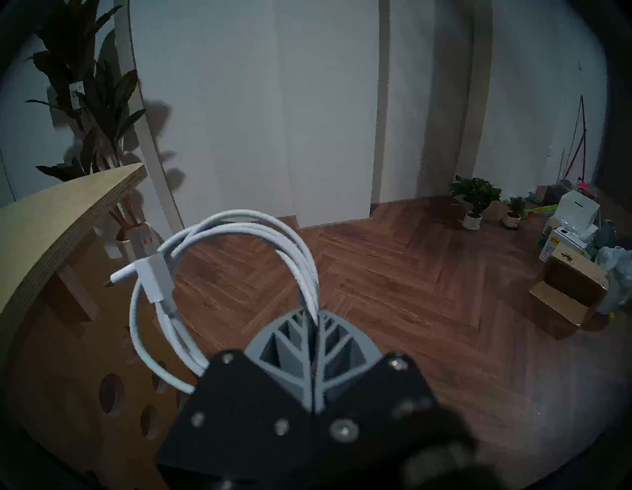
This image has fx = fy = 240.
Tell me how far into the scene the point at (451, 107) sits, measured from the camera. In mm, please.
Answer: 1529 millimetres or so.
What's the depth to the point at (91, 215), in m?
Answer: Around 0.205 metres.
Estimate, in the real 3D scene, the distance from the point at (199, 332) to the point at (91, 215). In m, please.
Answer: That's roughly 0.888 metres.
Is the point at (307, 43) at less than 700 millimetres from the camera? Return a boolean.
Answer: False
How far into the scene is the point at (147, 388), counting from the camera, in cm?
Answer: Roughly 35.2 centimetres from the viewpoint.
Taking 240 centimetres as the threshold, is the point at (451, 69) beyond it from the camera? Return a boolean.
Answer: False
